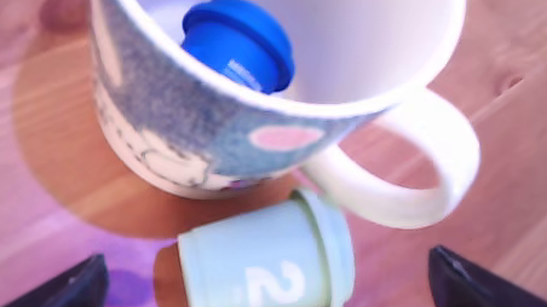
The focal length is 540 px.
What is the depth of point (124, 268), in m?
0.155
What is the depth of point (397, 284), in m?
0.180
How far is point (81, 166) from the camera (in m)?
0.162
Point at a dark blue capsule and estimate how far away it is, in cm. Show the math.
Location: (236, 45)
Endpoints: (189, 10), (294, 72)
Size in the image = √((294 - 189)² + (72 - 10)²) = 122 px
Actual size ≈ 3.5 cm
Depth = focal length × actual size / size in the image = 540 × 3.5 / 122 = 15.5 cm
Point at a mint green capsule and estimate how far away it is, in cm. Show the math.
Location: (264, 274)
Endpoints: (183, 276), (351, 248)
Size in the image = √((351 - 183)² + (276 - 248)²) = 170 px
Actual size ≈ 4.4 cm
Depth = focal length × actual size / size in the image = 540 × 4.4 / 170 = 14.0 cm
